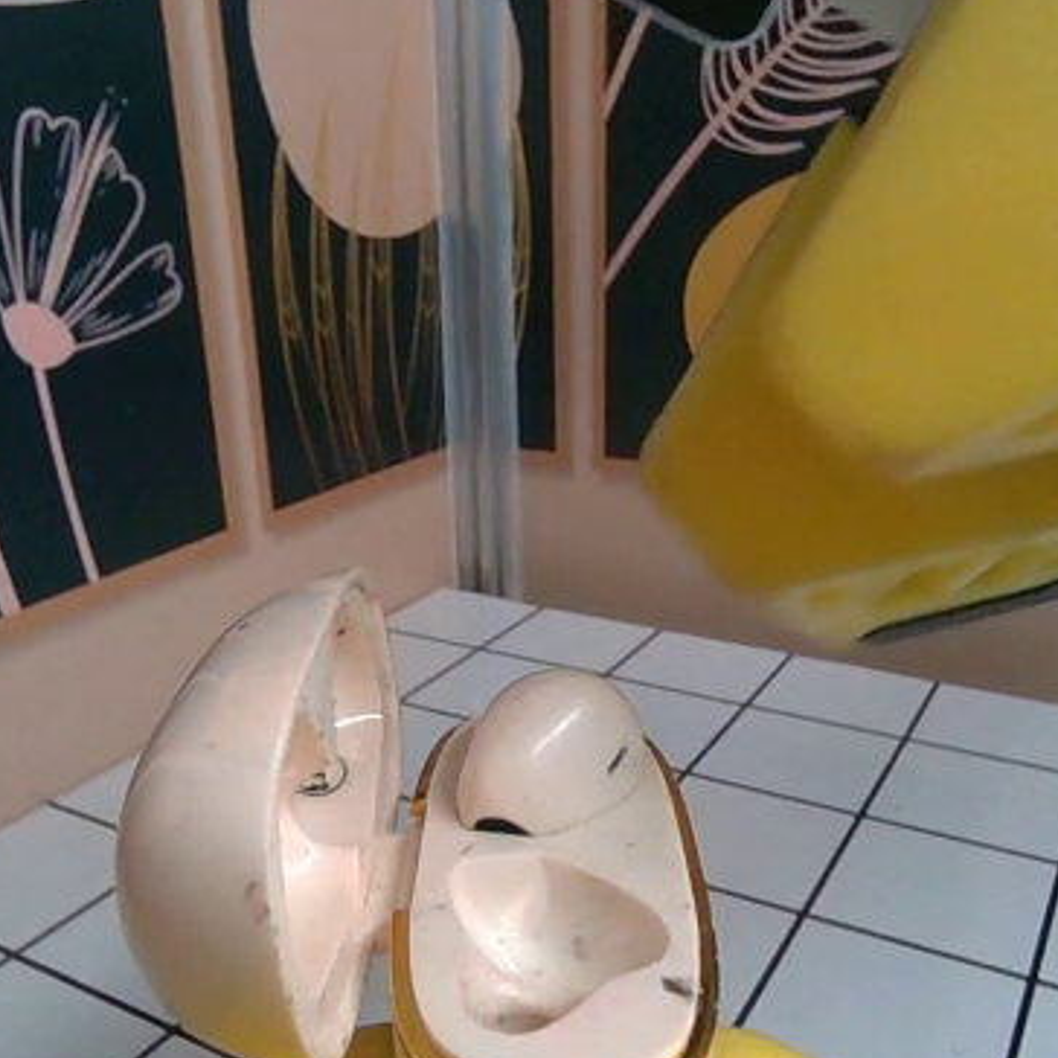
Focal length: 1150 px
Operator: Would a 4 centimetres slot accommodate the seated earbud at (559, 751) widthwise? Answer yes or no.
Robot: yes
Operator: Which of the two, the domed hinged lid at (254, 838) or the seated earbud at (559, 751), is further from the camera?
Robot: the seated earbud
